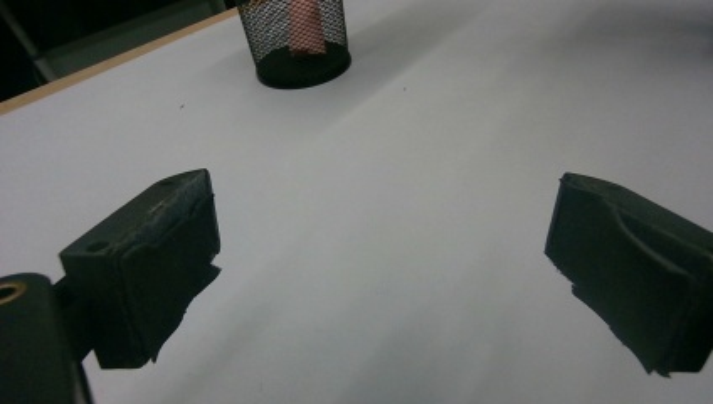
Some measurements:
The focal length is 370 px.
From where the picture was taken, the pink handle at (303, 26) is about 29.0 cm away.
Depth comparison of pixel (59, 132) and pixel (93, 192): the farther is pixel (59, 132).
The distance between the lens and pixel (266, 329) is 14.9 cm.
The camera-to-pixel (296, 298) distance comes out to 15.8 cm.
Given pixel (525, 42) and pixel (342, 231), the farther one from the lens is pixel (525, 42).
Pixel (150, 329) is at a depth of 7.0 cm.
